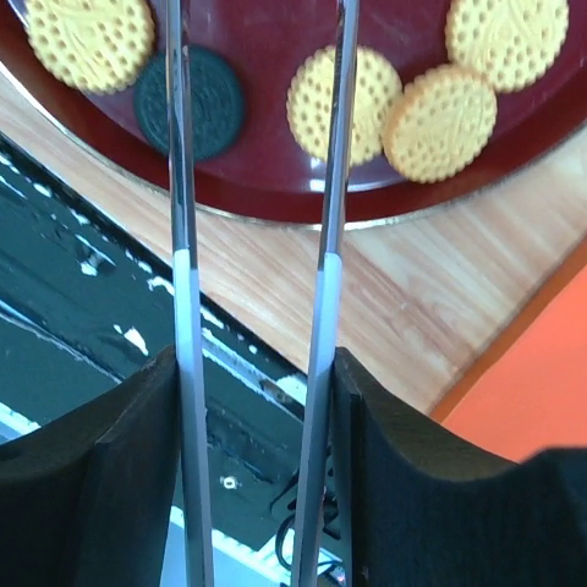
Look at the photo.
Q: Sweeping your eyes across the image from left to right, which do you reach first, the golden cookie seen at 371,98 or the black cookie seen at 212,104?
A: The black cookie.
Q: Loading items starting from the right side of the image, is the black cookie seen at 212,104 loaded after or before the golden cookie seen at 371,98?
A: After.
